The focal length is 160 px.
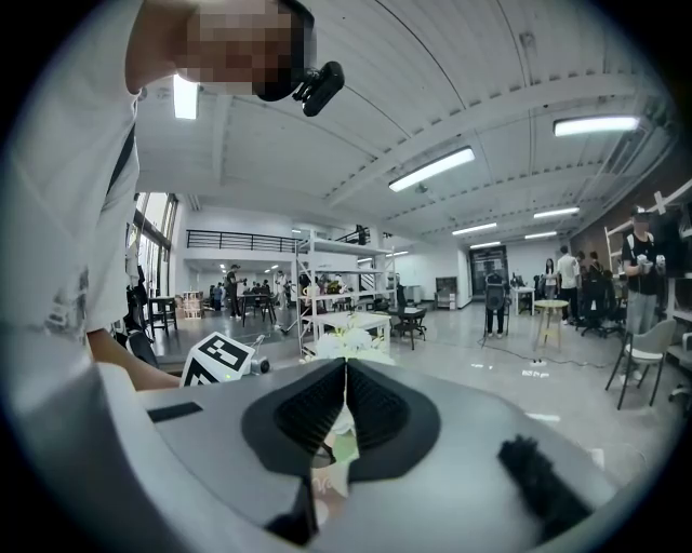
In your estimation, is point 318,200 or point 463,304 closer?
point 318,200

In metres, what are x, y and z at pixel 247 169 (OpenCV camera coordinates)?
(-1.528, -1.678, 2.024)

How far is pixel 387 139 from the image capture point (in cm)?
169.0

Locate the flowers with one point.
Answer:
(349, 342)

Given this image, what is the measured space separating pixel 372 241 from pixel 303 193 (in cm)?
211.7

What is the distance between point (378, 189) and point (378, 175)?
0.83 metres

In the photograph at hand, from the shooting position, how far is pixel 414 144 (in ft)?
5.26

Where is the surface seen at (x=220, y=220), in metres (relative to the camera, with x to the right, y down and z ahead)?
(-5.780, -2.607, 6.196)

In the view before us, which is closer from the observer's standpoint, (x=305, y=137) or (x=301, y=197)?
(x=305, y=137)

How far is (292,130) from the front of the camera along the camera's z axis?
4.852 ft

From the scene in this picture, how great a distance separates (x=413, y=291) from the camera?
571.3 cm

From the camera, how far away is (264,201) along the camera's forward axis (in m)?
2.53

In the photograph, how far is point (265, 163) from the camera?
198.8cm

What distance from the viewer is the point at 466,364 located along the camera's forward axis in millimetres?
1890

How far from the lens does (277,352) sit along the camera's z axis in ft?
8.42

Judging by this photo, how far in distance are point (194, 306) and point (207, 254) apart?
9.710 feet

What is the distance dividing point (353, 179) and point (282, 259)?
5883 mm

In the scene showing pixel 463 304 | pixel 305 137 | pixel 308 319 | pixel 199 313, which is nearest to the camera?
pixel 305 137
